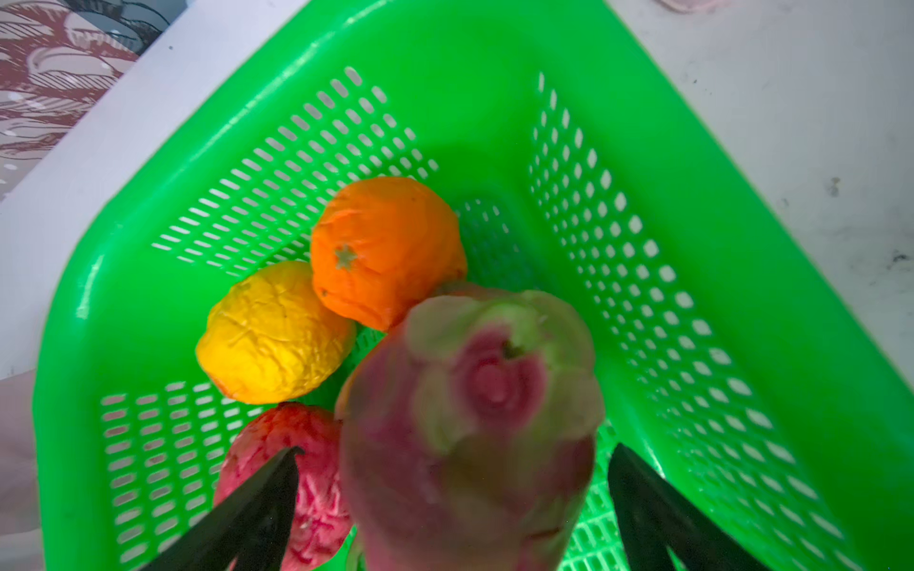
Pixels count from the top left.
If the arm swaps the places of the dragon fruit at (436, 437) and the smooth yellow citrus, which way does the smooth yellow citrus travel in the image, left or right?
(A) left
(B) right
B
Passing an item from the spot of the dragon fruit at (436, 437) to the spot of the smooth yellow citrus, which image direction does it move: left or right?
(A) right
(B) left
B
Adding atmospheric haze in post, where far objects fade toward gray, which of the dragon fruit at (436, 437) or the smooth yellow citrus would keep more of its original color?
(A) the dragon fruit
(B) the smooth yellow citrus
A
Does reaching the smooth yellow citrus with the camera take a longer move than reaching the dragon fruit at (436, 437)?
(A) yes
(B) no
A
